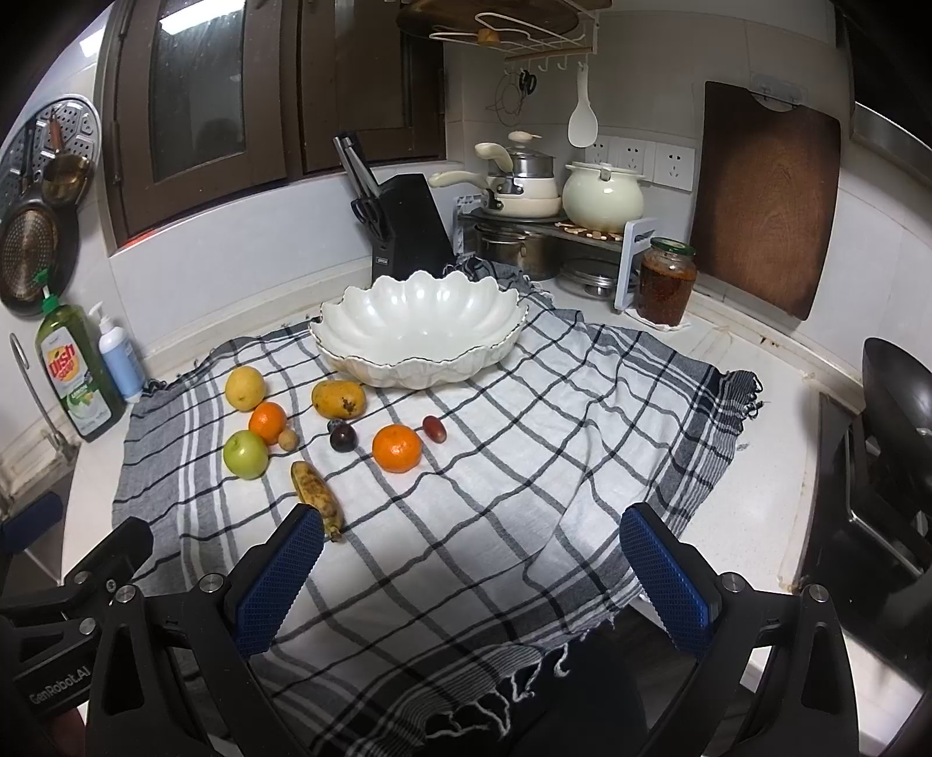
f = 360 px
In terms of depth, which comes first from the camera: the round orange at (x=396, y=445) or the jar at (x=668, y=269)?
The round orange.

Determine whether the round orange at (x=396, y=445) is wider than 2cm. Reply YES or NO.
YES.

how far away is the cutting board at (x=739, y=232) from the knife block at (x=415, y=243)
60.7cm.

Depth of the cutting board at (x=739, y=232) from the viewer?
45.5cm.

